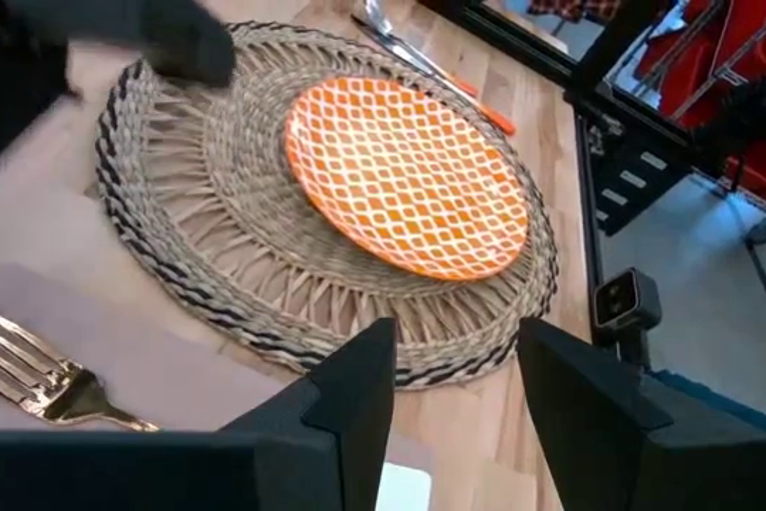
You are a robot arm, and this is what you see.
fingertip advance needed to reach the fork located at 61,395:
2.9 in
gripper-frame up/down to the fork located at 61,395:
2.8 in down
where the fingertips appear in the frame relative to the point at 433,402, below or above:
above
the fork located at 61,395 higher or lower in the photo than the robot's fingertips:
lower
